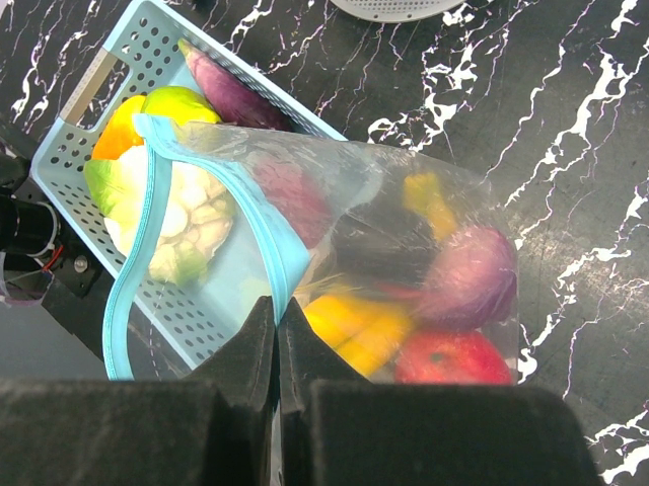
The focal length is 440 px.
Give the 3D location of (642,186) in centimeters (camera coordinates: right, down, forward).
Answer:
(22.4, -4.0, 33.2)

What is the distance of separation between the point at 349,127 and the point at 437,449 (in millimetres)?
389

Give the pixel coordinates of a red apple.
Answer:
(450, 359)

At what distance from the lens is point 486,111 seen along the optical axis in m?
0.369

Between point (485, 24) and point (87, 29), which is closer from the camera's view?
point (485, 24)

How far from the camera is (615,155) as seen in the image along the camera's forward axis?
0.339 meters

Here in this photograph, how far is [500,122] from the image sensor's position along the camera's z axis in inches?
14.34

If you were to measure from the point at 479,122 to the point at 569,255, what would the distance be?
0.124 meters

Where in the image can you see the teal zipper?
(118,304)

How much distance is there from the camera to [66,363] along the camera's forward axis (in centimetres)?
47.6

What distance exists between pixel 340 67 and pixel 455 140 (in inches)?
5.00

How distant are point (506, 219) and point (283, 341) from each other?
0.298 m

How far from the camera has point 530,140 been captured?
356mm

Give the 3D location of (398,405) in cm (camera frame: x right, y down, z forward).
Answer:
(0.5, 1.2, 3.4)

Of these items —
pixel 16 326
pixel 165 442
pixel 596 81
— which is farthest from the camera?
pixel 16 326

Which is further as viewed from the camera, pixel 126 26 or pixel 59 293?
pixel 59 293

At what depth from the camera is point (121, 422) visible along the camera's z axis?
0.031 meters

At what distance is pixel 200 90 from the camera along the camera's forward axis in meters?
0.442

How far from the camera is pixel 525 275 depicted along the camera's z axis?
347 millimetres
